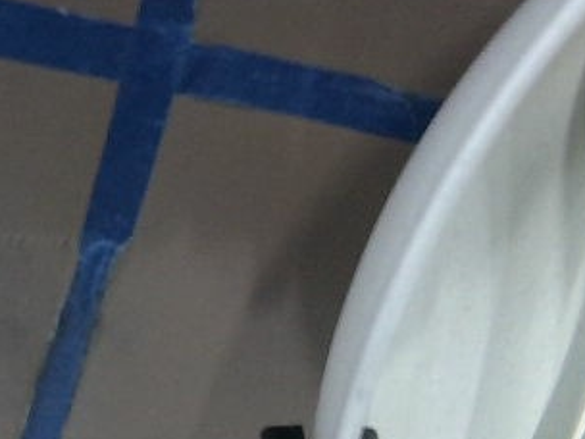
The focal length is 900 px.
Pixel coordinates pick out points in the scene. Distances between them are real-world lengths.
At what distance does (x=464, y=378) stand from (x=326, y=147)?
0.054 meters

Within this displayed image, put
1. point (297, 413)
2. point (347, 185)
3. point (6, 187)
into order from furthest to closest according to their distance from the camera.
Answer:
point (297, 413)
point (347, 185)
point (6, 187)

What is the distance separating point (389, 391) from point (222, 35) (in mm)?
73

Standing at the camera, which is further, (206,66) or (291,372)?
(291,372)

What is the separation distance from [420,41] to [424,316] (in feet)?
0.171

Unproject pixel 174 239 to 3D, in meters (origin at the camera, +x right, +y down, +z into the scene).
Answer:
(-0.023, 0.004, 0.176)

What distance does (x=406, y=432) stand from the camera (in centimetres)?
17.8

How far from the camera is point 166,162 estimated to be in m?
0.168

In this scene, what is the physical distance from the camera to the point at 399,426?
0.177 meters

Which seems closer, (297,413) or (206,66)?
(206,66)

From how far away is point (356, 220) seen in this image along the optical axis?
0.188 meters

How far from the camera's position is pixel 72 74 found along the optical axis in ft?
0.506

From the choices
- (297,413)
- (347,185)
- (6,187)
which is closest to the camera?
(6,187)

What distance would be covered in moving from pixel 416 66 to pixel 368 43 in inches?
0.46

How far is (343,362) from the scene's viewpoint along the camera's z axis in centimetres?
13.9

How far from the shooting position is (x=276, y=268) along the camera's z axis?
187 millimetres

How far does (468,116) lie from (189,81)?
4.9 centimetres

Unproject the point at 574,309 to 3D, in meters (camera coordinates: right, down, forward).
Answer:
(0.059, 0.019, 0.191)

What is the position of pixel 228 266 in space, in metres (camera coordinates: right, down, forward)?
(-0.013, 0.010, 0.183)

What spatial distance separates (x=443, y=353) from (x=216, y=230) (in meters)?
0.051

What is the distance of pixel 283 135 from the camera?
0.173m

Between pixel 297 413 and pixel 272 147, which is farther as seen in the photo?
pixel 297 413

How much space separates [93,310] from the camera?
17.7cm
